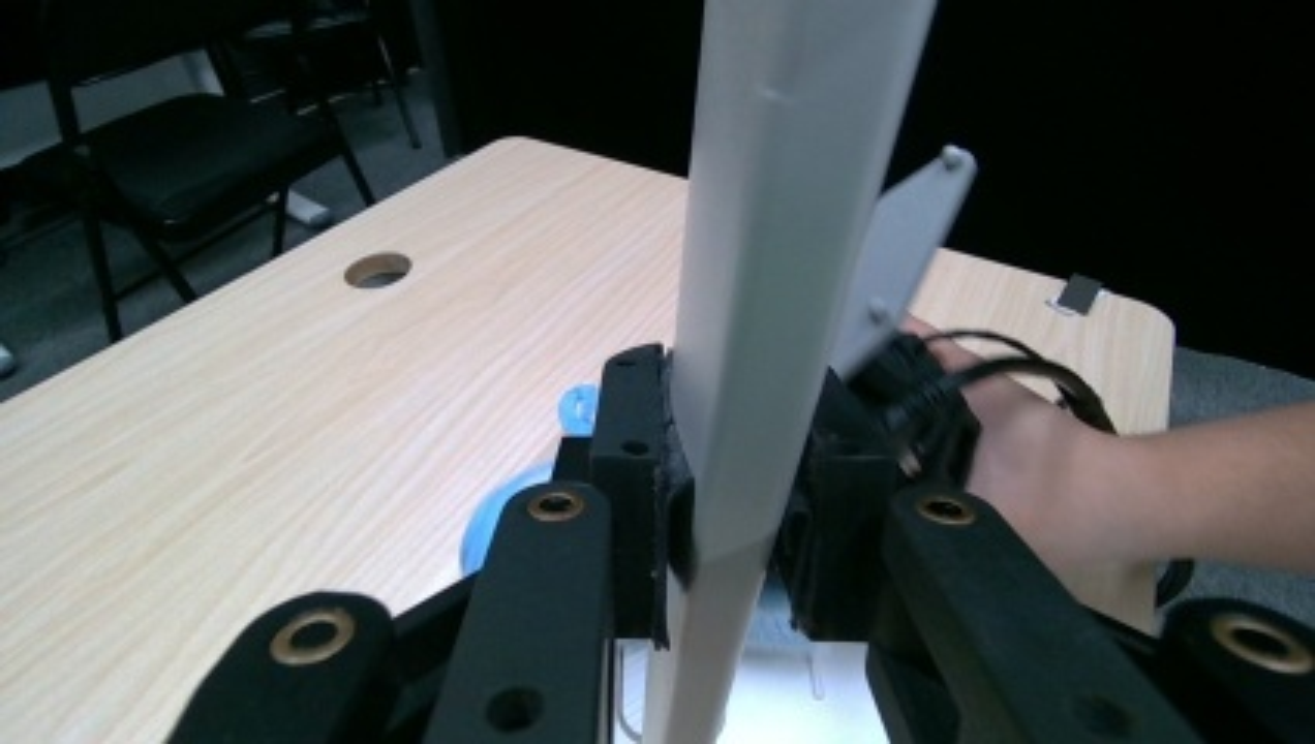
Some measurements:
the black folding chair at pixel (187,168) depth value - 110.0 centimeters
